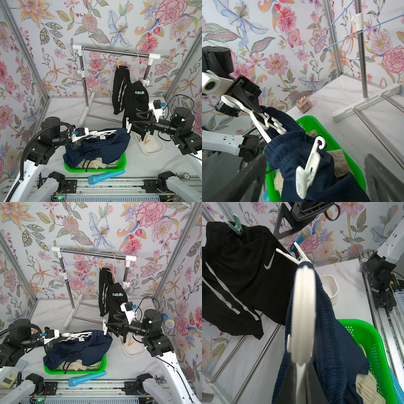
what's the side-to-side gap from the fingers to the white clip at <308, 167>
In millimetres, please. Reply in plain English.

With respect to the gripper tips, the lateral displacement of the white clip at <308, 167> is 8 mm to the left.

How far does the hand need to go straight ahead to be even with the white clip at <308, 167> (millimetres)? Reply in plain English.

The forward distance from the fingertips along the gripper's axis to the white clip at <308, 167> is 25 mm.

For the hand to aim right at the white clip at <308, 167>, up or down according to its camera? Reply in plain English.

To point right at the white clip at <308, 167>, the image-frame shift for the gripper is down.

